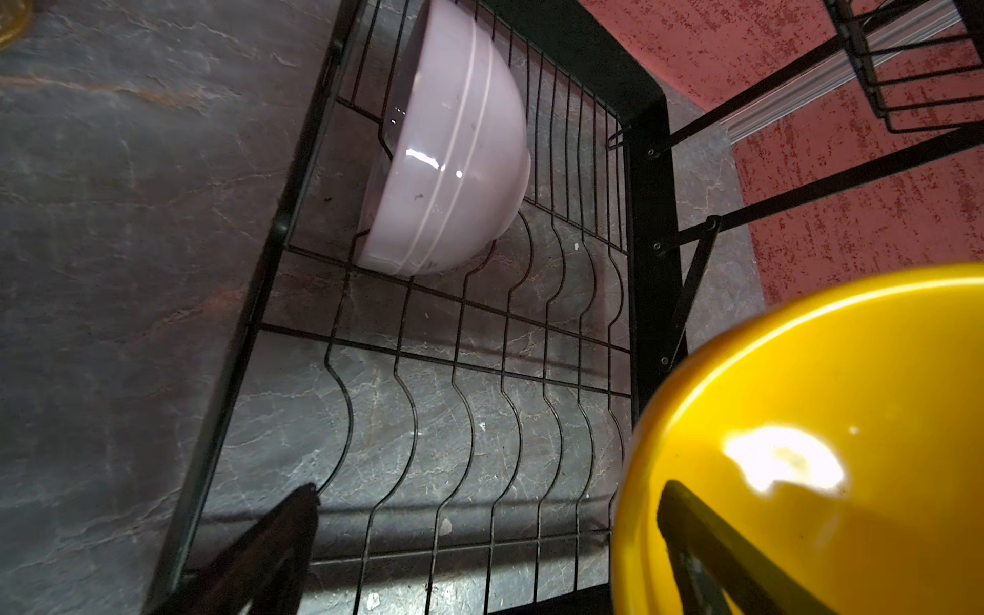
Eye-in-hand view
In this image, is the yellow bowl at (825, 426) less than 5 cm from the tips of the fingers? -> no
